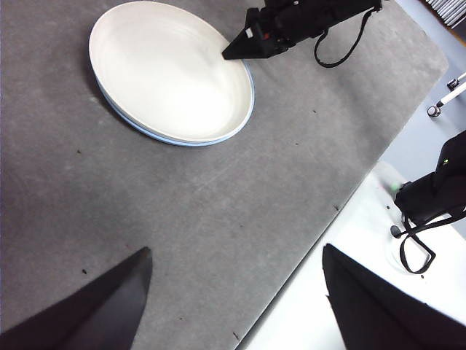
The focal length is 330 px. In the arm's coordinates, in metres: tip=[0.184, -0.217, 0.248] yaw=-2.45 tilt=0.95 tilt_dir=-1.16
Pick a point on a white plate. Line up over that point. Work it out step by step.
White plate: pixel (162, 71)
Spot straight below the gripper: (149, 327)
Offset right in the picture ≈ -0.028 m, after correcting for the viewing angle (in raw pixels, the point is right of the landing spot)
Offset up in the picture ≈ 0.301 m
Picture right, in the arm's axes = (cos(yaw), sin(yaw)) = (cos(-2.45), sin(-2.45)) = (-0.770, -0.638)
Picture up, in the arm's axes = (-sin(yaw), cos(yaw)) = (0.638, -0.770)
Move = offset right · picture right + offset up · picture up = -0.028 · (-0.770, -0.638) + 0.301 · (0.638, -0.770) = (0.214, -0.214) m
Goal = tip + move = (0.184, -0.217) + (0.214, -0.214) = (0.398, -0.431) m
Distance to move = √(0.214² + (-0.214)²) = 0.303 m
Lined up already (within 0.02 m)? 0.303 ≥ 0.02, so no
